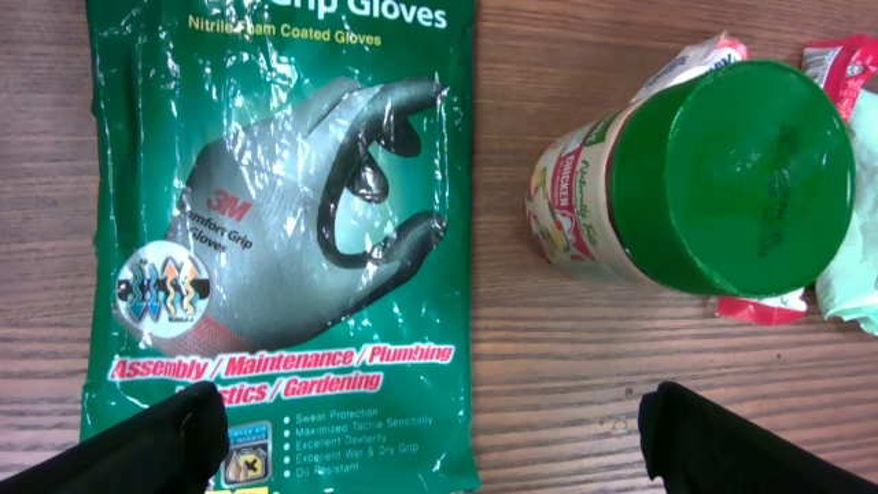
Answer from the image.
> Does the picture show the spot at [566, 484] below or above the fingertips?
Below.
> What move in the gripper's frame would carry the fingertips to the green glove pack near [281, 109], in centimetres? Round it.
5 cm to the left / 5 cm up / 9 cm forward.
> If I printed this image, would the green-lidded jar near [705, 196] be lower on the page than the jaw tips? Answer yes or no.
No.
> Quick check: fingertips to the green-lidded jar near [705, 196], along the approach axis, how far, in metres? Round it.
0.04 m.
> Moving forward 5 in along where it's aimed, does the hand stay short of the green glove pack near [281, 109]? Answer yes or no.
No.
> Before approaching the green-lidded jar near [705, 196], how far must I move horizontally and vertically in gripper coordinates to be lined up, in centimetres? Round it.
7 cm to the right / 3 cm up.
